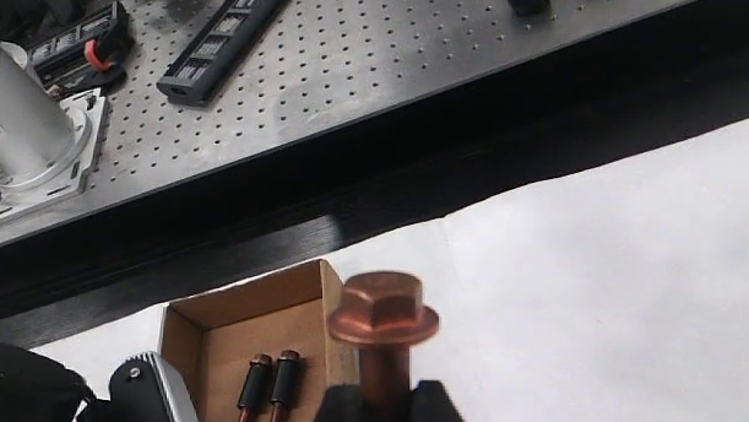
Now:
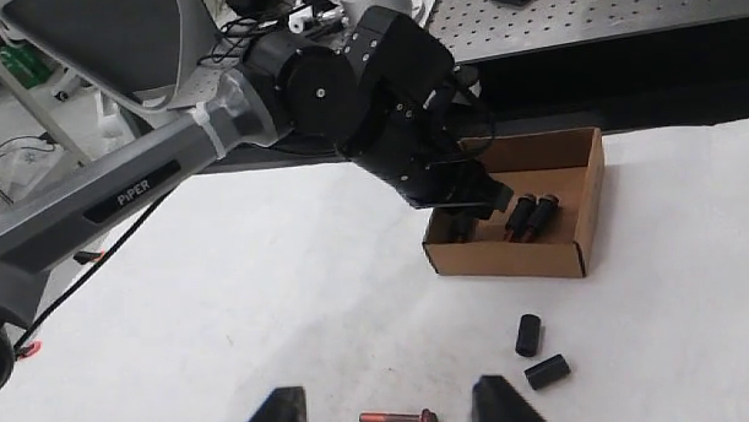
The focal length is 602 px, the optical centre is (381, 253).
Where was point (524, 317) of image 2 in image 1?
out of view
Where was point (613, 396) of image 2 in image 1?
out of view
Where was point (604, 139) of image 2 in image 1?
[335, 257]
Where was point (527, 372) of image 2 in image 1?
out of view
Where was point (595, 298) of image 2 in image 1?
out of view
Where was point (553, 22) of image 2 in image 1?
[245, 125]
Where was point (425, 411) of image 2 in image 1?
out of view
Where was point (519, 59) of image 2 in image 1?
[217, 176]
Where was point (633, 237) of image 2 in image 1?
hidden
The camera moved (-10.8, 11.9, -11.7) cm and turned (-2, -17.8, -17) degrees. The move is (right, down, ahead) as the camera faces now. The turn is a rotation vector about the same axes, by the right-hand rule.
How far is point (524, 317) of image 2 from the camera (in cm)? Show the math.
Same point in image 1: out of view, so can't triangulate
Estimated depth ~ 52.9 cm
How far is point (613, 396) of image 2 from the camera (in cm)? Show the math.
Same point in image 1: out of view, so can't triangulate
Estimated depth ~ 46.9 cm
